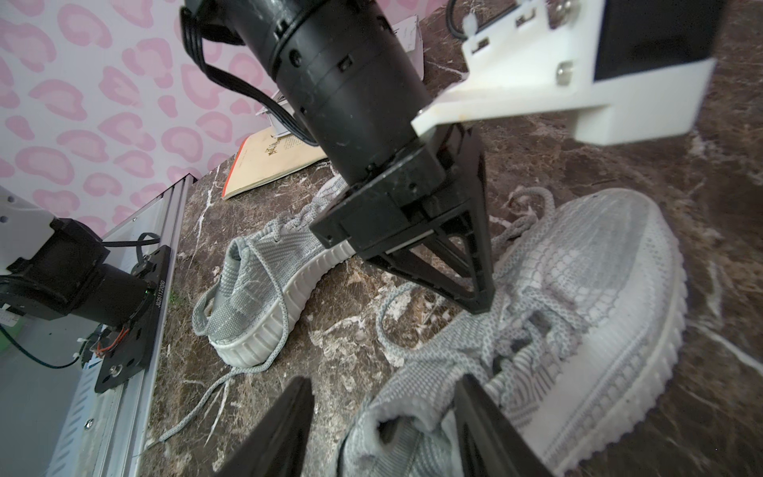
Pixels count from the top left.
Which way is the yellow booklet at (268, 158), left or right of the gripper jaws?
left
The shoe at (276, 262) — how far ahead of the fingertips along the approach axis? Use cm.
about 13.8 centimeters
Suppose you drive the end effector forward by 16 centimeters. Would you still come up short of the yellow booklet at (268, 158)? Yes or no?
yes
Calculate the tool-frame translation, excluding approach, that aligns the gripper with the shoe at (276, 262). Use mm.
91 millimeters left / 34 millimeters down
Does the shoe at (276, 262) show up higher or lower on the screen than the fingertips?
higher
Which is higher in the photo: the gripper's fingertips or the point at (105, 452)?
the gripper's fingertips
